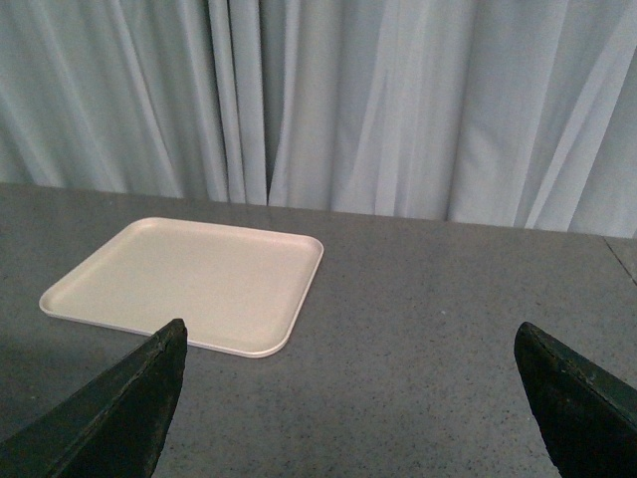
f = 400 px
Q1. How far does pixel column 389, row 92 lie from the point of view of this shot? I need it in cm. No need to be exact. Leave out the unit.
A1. 52

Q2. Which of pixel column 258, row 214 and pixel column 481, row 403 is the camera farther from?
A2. pixel column 258, row 214

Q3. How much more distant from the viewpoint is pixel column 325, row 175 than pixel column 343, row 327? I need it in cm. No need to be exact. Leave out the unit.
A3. 21

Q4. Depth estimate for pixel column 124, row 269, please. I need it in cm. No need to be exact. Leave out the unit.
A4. 54

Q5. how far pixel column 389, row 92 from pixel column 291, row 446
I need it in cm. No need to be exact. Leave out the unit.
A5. 43

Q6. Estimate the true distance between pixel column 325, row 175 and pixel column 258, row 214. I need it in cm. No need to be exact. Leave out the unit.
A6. 13

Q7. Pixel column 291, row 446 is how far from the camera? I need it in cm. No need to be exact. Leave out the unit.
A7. 33

